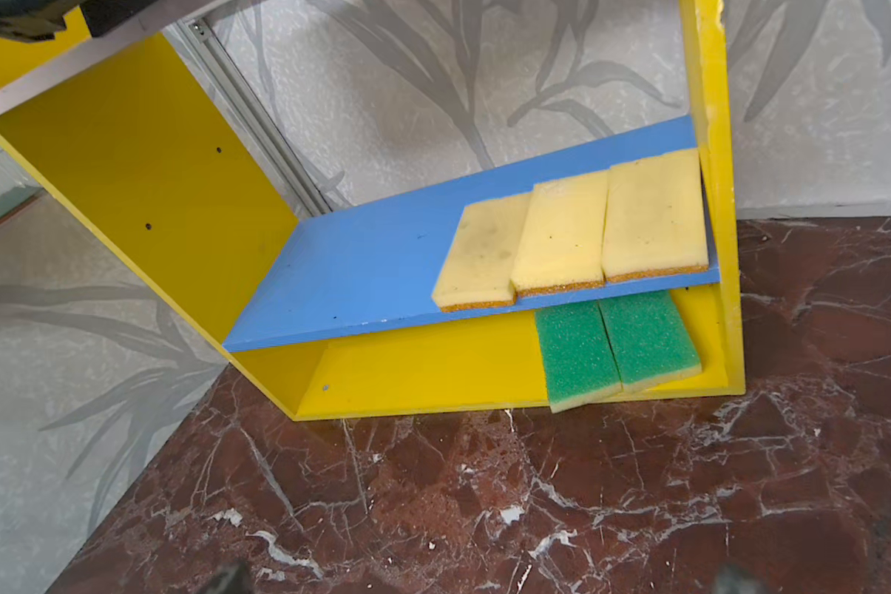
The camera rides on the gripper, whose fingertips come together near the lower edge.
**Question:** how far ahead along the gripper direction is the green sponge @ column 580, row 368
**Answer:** Approx. 332 millimeters.

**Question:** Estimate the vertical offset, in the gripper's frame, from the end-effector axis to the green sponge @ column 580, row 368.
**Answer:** Down: 179 millimeters.

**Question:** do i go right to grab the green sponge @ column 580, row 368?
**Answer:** Yes.

